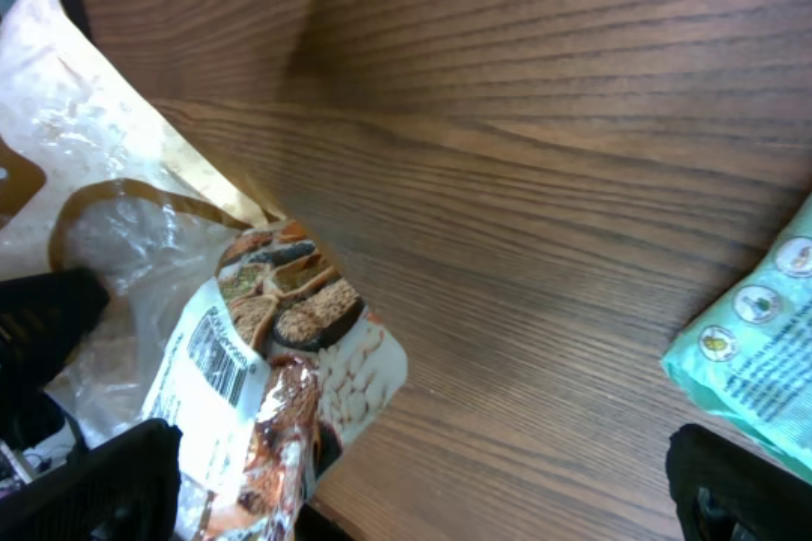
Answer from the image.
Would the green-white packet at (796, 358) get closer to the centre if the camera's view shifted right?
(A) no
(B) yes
B
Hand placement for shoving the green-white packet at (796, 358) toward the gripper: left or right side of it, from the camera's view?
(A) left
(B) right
B
